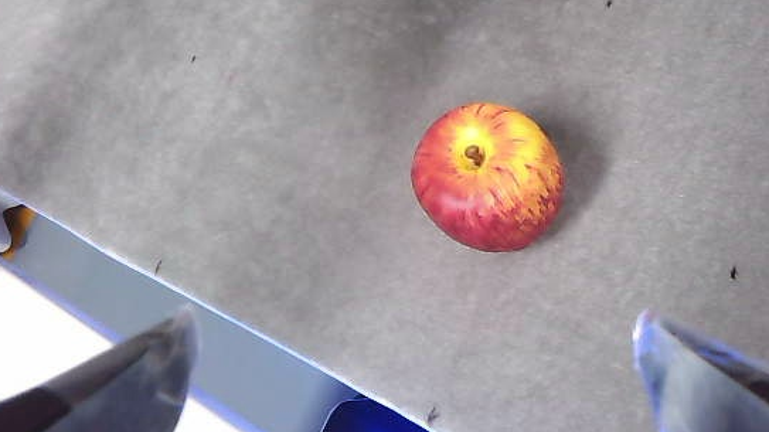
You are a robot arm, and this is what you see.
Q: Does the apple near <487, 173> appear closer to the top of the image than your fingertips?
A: yes
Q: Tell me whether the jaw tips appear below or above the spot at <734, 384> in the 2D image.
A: above
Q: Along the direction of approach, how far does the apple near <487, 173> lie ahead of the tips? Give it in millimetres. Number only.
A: 164
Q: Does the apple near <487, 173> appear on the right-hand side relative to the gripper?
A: yes
